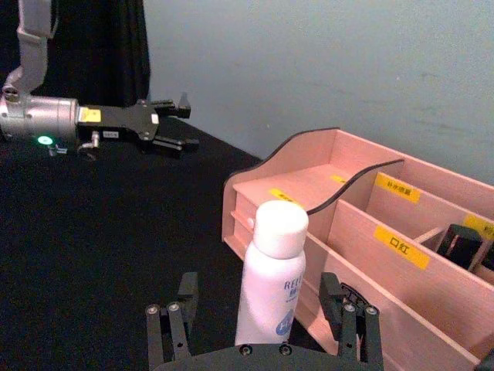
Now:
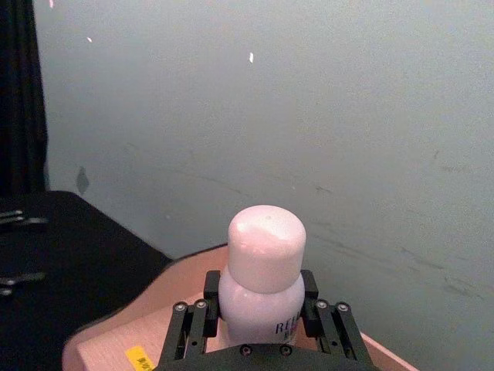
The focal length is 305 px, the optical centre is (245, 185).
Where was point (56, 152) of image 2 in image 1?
[158, 84]
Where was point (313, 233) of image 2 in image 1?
[414, 118]
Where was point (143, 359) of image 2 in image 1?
[282, 195]
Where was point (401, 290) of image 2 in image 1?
out of view
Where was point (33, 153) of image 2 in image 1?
[140, 86]
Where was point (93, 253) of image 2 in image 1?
[205, 157]
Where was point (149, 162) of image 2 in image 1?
[251, 78]
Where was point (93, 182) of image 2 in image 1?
[194, 105]
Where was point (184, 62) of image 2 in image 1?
out of view
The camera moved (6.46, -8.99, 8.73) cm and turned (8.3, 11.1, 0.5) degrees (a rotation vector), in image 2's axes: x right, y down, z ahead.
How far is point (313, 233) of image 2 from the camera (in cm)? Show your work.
In image 1: (414, 118)
Lens distortion: small
With the camera's turn undone = (414, 118) rotated by (-8.3, -11.1, -0.5) degrees = (341, 166)
Parallax in y = 166 - 233 = -67 px
Pixels from centre = 166 - 185 = -19 px
Depth = (focal length · move down - pixels from centre · move ahead) / parallax = (305 · (-8.99) - (-19) · 8.73) / (-67) = (-2741.95 - (-165.87)) / (-67) = -2576.08 / (-67) = 38.4 cm
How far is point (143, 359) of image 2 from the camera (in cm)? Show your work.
In image 1: (282, 195)
Lens distortion: small
With the camera's turn undone = (282, 195) rotated by (-8.3, -11.1, -0.5) degrees = (223, 240)
Parallax in y = 240 - 359 = -119 px
Pixels from centre = 240 - 185 = 55 px
Depth = (focal length · move down - pixels from centre · move ahead) / parallax = (305 · (-8.99) - 55 · 8.73) / (-119) = (-2741.95 - 480.15) / (-119) = -3222.1 / (-119) = 27.1 cm
